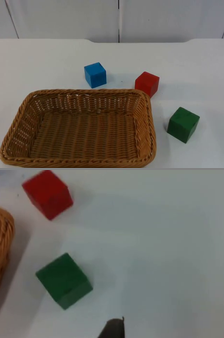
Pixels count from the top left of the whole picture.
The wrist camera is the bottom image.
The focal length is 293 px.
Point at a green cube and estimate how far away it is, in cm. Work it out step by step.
Position in the image: (64, 280)
Opposite edges: (51, 262), (78, 299)
Size in pixels = √((78 − 51)² + (299 − 262)²) = 46 px
Real size ≈ 6.3 cm
Distance from the camera = focal length × real size ÷ size in pixels = 293 × 6.3 ÷ 46 = 40.1 cm
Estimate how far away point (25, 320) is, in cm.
39.7
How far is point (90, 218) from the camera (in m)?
0.468
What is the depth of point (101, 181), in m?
0.501
